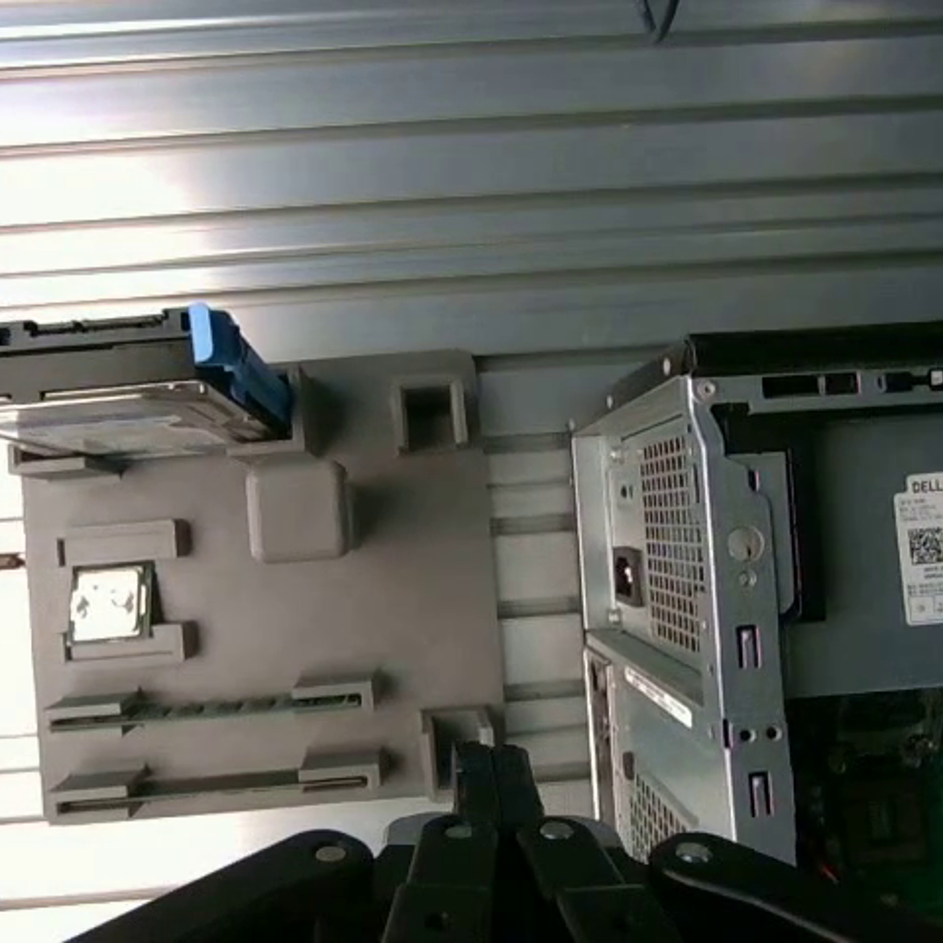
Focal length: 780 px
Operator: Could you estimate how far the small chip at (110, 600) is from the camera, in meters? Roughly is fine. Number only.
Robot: 0.35
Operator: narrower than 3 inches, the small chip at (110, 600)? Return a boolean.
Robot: true
